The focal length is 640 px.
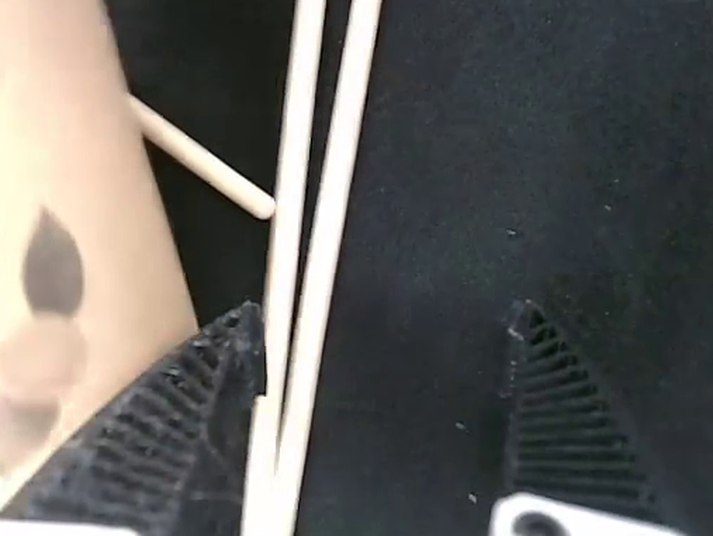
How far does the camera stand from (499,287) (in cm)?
15.9

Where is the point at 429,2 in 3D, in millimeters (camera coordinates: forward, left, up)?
(153, -18, 64)

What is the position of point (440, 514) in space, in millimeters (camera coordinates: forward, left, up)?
(159, -20, -59)

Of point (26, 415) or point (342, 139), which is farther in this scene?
point (342, 139)

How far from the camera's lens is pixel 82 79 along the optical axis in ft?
0.360

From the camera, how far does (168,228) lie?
13.1cm

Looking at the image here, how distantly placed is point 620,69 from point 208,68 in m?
0.100

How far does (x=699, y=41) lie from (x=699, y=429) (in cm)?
9.7

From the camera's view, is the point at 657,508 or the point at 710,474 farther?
the point at 710,474

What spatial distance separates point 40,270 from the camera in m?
0.106

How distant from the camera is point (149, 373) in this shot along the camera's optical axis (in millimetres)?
106

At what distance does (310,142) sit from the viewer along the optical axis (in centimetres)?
15.0

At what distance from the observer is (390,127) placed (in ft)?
0.501

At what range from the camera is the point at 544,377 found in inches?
4.30

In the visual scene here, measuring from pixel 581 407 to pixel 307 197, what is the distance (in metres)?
0.077

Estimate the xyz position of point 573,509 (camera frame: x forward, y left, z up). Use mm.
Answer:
(81, -26, -29)

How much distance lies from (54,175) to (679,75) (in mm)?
147

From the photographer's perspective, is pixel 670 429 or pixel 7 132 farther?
pixel 670 429

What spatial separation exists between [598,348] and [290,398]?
7.7cm

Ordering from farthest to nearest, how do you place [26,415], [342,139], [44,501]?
[342,139] → [26,415] → [44,501]

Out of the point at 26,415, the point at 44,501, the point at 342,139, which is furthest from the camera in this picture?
the point at 342,139

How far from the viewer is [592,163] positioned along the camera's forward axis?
0.160m

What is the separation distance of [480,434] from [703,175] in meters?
0.085
